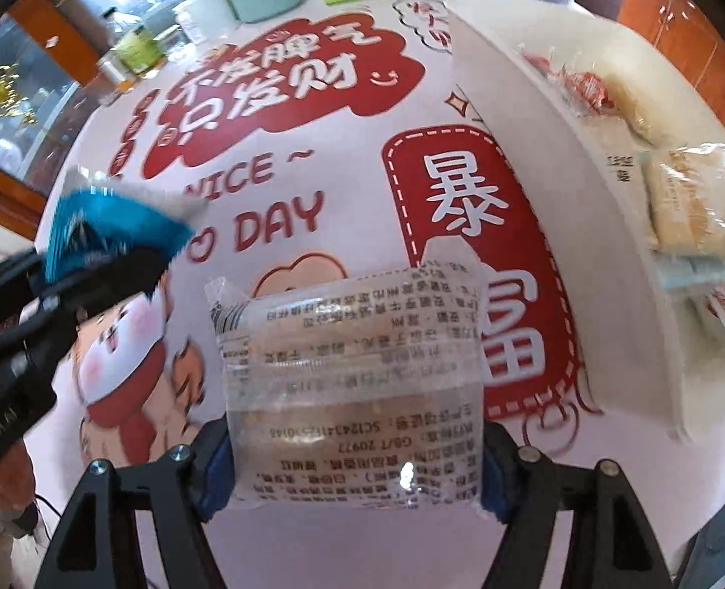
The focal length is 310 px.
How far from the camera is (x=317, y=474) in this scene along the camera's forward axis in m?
0.071

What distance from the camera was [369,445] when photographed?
7.1cm

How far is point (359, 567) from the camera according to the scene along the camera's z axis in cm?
13.3

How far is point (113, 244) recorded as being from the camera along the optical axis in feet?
0.272

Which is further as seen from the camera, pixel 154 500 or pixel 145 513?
pixel 145 513

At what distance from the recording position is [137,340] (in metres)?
0.201

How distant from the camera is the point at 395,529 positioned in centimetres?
13.8

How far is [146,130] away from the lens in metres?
0.293

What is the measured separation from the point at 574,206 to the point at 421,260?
9.5cm

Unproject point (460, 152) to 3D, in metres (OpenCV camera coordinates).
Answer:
(0.071, -0.103, 0.197)

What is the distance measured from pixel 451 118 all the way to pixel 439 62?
93mm

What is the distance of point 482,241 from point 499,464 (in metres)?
0.141

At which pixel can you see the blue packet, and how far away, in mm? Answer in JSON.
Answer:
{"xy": [103, 226], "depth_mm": 77}

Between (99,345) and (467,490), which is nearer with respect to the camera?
(467,490)

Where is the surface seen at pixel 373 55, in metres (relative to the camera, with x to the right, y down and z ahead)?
(0.014, -0.253, 0.249)

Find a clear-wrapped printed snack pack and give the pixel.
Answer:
[353, 376]

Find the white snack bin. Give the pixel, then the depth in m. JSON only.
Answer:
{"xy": [578, 216], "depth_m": 0.121}

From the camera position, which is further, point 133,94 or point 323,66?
point 133,94

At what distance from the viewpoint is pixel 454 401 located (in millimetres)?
71

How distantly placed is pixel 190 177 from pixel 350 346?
0.255 m
